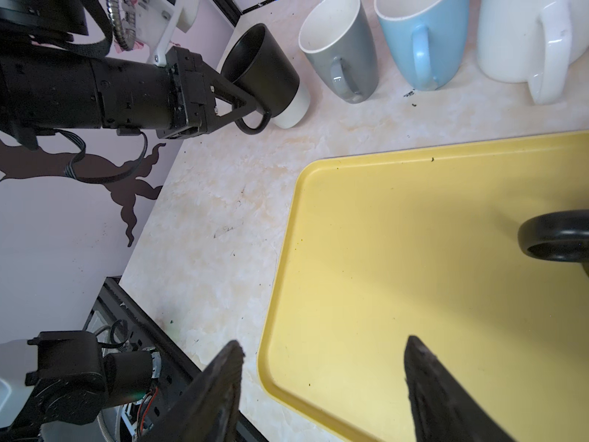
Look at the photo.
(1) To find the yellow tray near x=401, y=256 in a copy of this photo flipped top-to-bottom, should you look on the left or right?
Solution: right
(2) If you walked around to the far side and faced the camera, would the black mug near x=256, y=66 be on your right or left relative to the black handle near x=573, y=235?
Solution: right
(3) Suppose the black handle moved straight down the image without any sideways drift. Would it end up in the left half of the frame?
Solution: no
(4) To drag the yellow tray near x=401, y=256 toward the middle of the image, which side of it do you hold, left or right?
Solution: left
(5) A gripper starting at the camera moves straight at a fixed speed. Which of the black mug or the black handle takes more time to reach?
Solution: the black mug
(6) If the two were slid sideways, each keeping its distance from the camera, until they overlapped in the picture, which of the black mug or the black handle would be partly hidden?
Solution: the black mug
